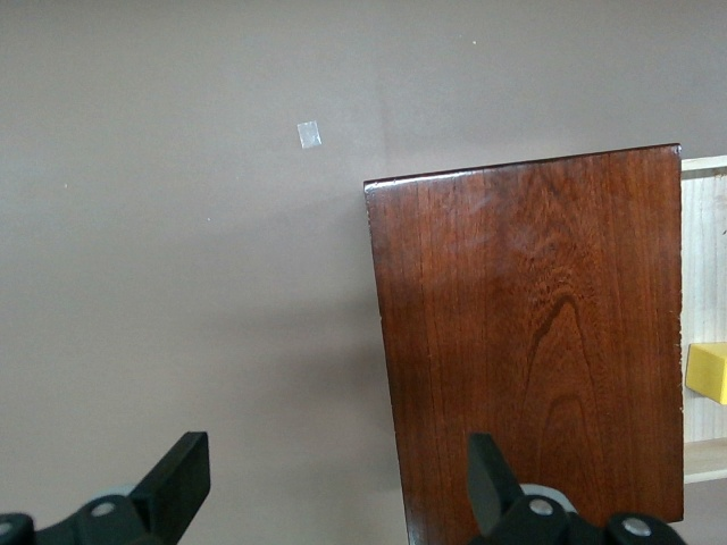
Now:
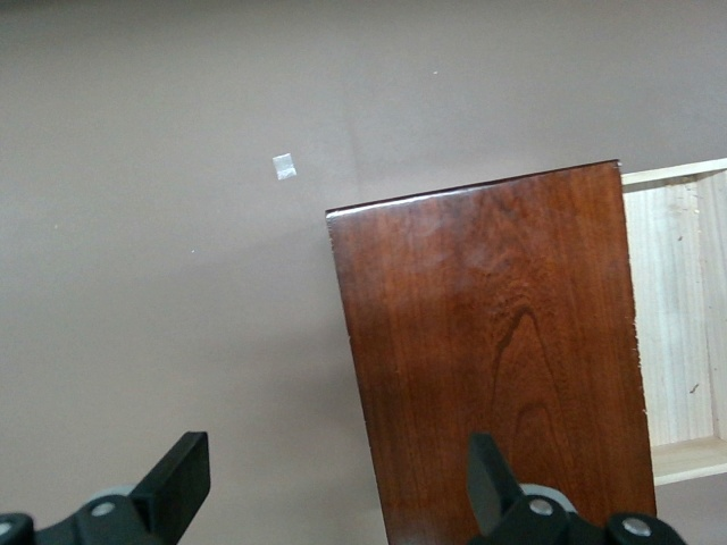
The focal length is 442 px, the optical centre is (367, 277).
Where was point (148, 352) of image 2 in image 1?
[158, 322]
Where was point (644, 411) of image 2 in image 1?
[681, 409]
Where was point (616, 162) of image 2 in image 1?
[676, 146]
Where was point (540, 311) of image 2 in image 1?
[582, 300]
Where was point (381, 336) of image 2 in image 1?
[414, 318]
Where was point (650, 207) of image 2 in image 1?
[697, 197]
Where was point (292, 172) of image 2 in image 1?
[317, 140]
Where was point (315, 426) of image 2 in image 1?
[327, 405]
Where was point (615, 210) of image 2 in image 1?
[670, 198]
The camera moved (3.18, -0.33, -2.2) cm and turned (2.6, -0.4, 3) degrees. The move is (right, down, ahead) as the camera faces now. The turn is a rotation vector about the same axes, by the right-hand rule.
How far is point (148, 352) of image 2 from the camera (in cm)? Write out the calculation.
Match in image 1: (158, 322)
Lens distortion: small
With the camera's turn undone = (158, 322) rotated by (-2.6, 0.4, -3) degrees = (164, 353)
Shift in x = 164 − 148 = 16 px
Pixels from centre = 164 − 367 = -203 px
Depth = (focal length × move right − pixels from centre × move ahead) ÷ shift = (442 × 3.18 − (-203) × (-2.2)) ÷ 16 = (1405.56 − 446.6) ÷ 16 = 958.96 ÷ 16 = 59.9 cm
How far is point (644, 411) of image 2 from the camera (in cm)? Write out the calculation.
Match in image 1: (681, 409)
Lens distortion: small
With the camera's turn undone = (681, 409) rotated by (-2.6, 0.4, -3) degrees = (697, 415)
Shift in x = 697 − 644 = 53 px
Pixels from centre = 697 − 367 = 330 px
Depth = (focal length × move right − pixels from centre × move ahead) ÷ shift = (442 × 3.18 − 330 × (-2.2)) ÷ 53 = (1405.56 − (-726)) ÷ 53 = 2131.56 ÷ 53 = 40.2 cm
